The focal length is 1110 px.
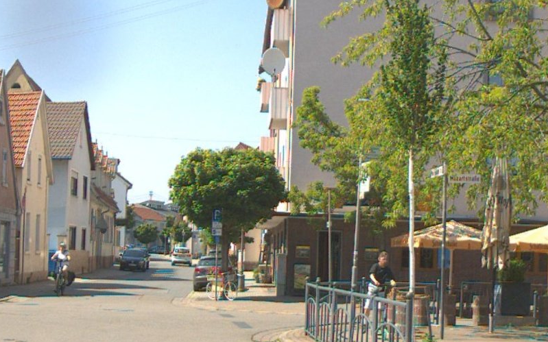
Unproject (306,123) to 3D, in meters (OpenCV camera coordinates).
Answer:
(1.20, -1.66, 40.76)

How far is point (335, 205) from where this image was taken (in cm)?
3988

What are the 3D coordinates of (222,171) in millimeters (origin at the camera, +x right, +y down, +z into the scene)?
(-1750, 22, 37740)

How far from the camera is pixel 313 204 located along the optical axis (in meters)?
35.7

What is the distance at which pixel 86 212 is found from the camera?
2532 inches

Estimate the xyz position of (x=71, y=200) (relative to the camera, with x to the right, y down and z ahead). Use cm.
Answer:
(-1065, 147, 5798)

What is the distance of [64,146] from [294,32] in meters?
20.3

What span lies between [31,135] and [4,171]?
4408 mm

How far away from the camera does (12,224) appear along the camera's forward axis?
141 feet

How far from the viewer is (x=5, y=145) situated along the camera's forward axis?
41.4m

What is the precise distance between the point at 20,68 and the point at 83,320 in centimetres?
4647

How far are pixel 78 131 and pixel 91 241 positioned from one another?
8737 mm

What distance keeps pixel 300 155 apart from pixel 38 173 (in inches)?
527

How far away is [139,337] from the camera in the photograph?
1959 centimetres

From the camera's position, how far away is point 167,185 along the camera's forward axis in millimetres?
38994

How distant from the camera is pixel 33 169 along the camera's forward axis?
47.3 meters

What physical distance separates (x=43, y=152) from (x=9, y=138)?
7.31m

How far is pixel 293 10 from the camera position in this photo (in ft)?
137
